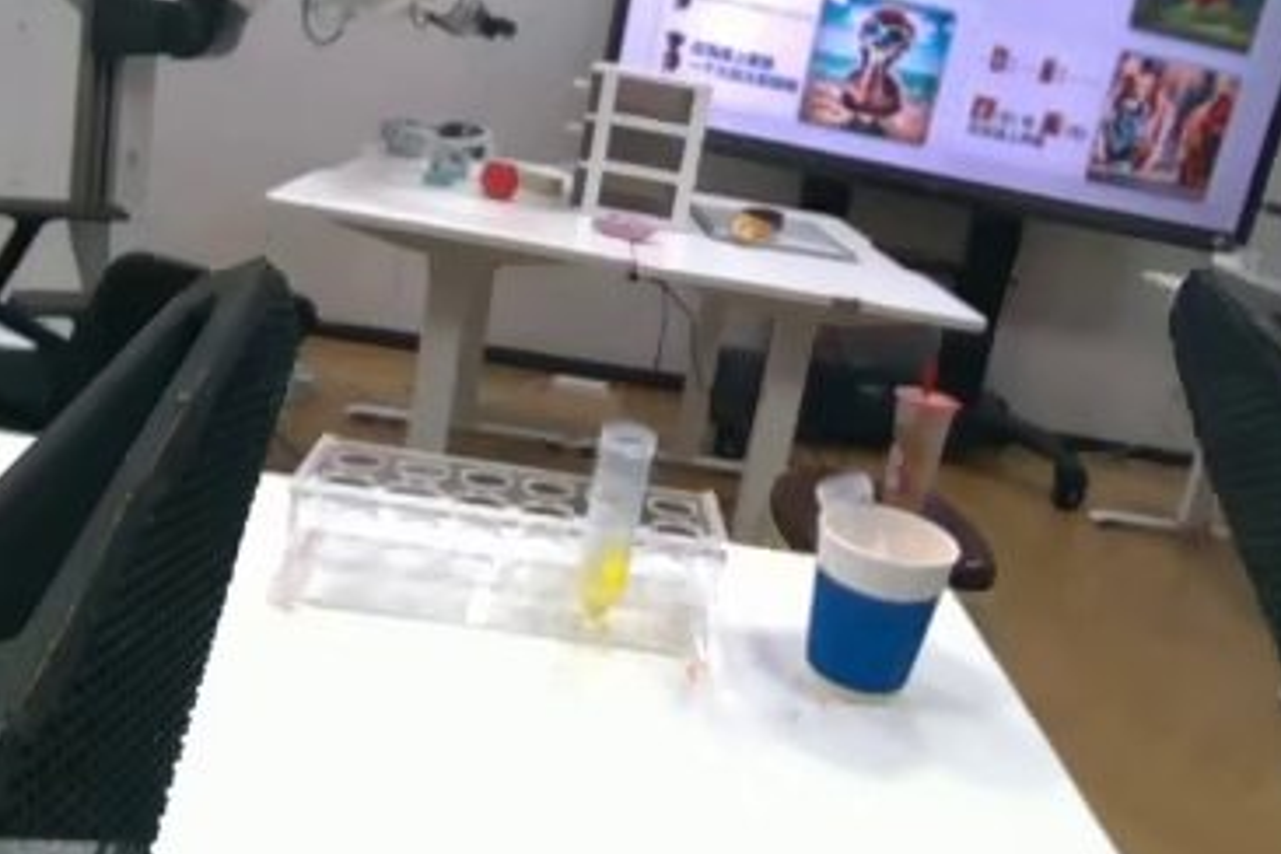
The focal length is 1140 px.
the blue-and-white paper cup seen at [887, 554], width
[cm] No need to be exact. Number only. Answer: 7
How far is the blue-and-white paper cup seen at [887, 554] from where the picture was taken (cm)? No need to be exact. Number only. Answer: 66
